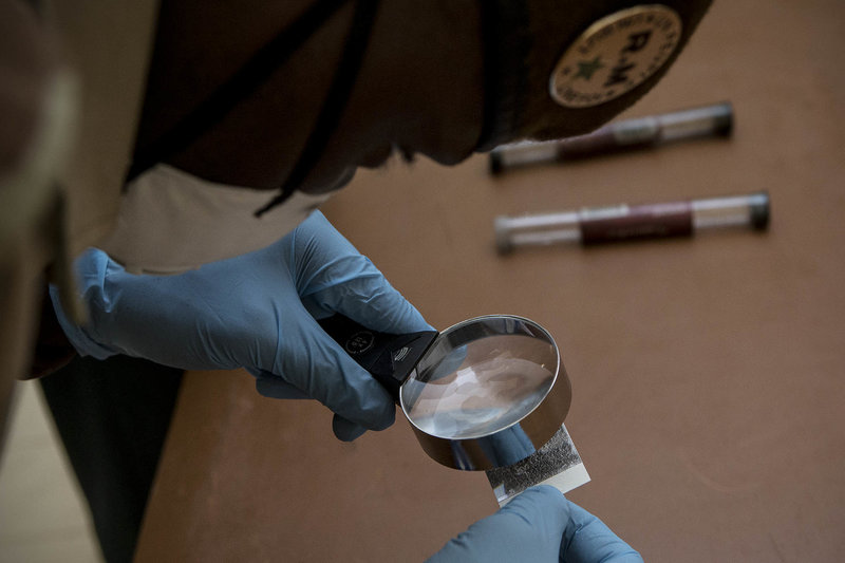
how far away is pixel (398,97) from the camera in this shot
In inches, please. About 15.5in
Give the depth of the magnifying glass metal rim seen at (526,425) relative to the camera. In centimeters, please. About 49.6cm
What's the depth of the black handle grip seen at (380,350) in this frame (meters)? About 0.562m
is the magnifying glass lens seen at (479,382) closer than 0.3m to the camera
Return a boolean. False
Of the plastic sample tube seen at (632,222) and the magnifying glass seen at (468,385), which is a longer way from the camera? The plastic sample tube
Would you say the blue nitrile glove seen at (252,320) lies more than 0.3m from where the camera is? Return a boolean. True
